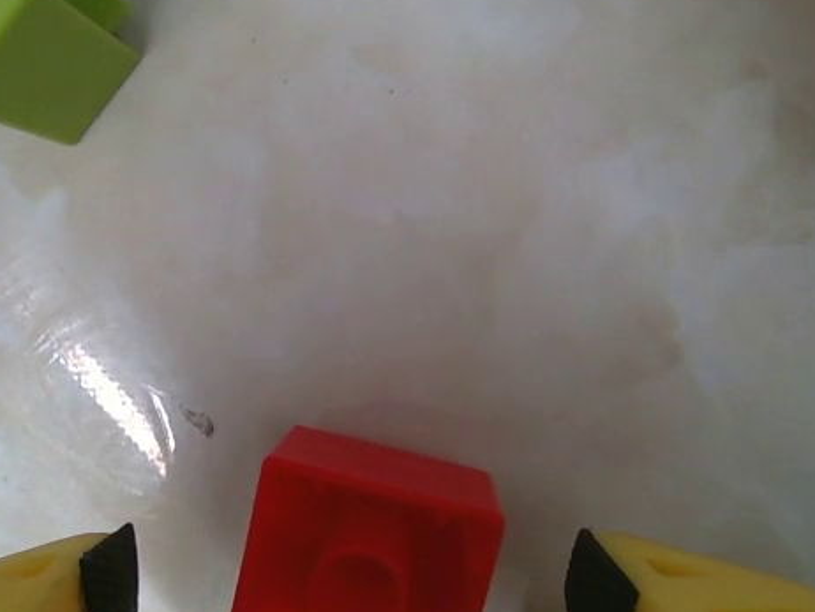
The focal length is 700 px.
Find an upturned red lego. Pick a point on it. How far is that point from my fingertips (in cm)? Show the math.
Where the fingertips would meet: at (350, 567), depth ~ 9.3 cm
Upturned red lego: at (366, 581), depth ~ 9.2 cm
Ahead = object depth - fingertip depth = 9.2 - 9.3 = -0.1 cm
Right of the fingertips ~ 0.2 cm
Down from the fingertips ~ 0.1 cm
Distance = sqrt(ahead**2 + right**2 + down**2) = sqrt((-0.1)**2 + 0.2**2 + 0.1**2) = 0.2 cm
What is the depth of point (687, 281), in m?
0.10
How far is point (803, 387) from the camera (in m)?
0.10
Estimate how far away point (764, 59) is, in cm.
10.2
